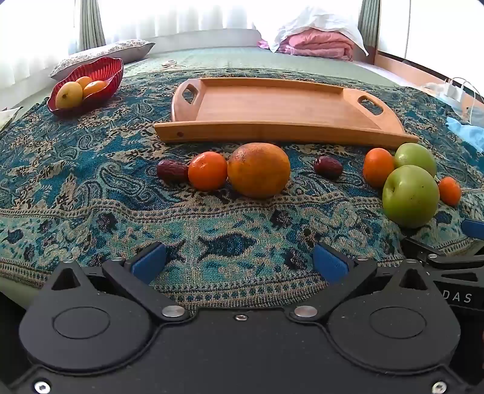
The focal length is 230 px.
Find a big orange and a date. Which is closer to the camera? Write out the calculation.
Big orange: at (259, 170), depth ≈ 16.7 cm
Date: at (171, 171), depth ≈ 19.4 cm
Depths: 16.7 < 19.4
Answer: big orange
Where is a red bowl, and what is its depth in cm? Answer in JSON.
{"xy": [103, 68], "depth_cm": 47.8}
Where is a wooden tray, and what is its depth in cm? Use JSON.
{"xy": [281, 133], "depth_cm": 25.9}
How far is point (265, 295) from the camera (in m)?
0.123
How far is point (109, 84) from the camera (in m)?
0.395
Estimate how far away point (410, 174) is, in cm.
15.0
